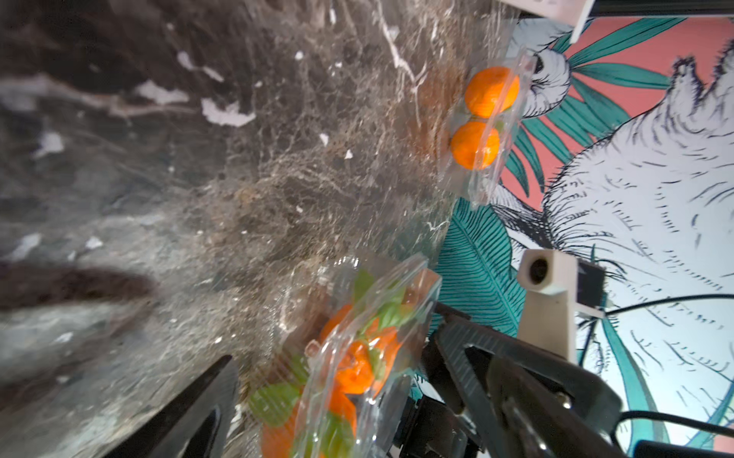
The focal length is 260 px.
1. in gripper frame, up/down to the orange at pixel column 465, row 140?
Up by 1.0 in.
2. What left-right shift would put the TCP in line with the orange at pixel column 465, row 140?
Right by 5.5 in.
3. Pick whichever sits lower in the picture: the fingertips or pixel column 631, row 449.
Pixel column 631, row 449.
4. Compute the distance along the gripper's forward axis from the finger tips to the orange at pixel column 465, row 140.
11.4 in.
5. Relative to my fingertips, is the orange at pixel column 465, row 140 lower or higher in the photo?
Higher.
